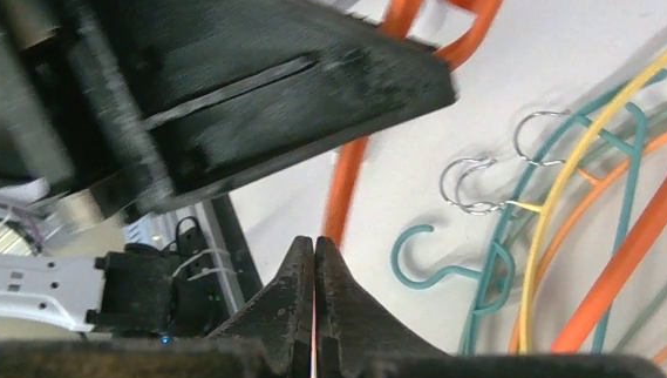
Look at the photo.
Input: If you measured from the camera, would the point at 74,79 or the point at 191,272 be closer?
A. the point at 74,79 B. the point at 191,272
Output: A.
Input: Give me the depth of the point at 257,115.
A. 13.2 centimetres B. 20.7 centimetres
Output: A.
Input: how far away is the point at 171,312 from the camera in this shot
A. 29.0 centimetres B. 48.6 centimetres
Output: B.
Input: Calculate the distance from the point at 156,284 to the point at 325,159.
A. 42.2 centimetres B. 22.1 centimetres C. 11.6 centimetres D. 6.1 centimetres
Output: B.
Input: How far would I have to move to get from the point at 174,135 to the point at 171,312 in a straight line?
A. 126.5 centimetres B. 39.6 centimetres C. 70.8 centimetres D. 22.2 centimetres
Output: B.
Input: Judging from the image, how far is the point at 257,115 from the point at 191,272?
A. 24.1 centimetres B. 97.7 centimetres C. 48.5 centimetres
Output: C.
